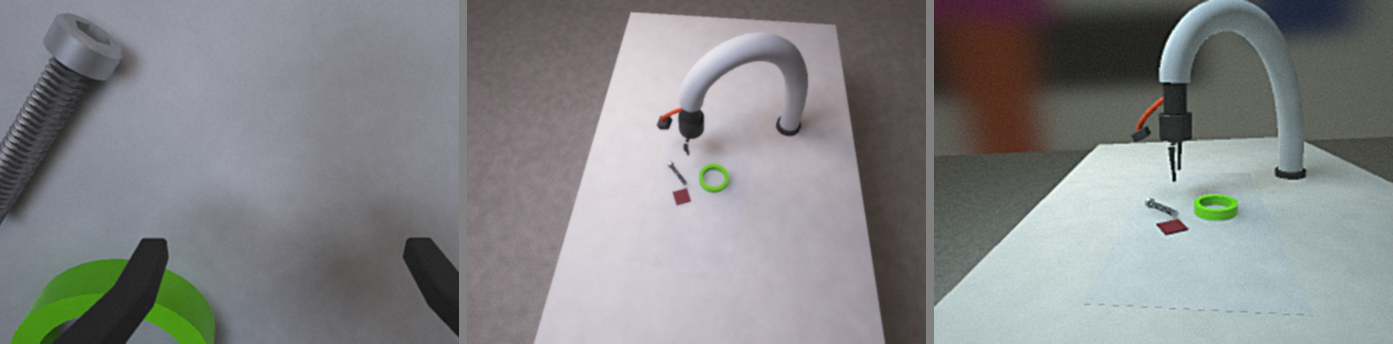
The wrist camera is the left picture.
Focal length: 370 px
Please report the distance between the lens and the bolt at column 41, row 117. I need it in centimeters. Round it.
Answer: 14 cm.
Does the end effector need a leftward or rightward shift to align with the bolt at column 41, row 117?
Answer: Left.
